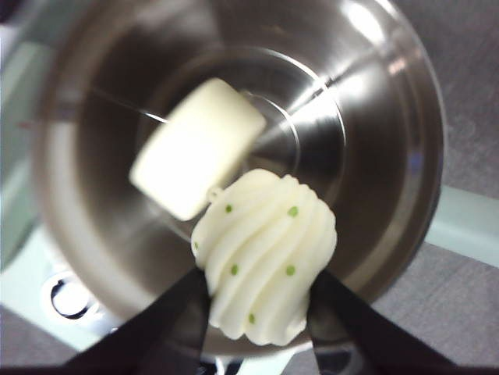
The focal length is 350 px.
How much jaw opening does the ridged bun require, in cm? I'd estimate 4.0 cm.
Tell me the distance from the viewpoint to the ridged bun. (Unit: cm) Roughly 10.0 cm from the viewpoint.
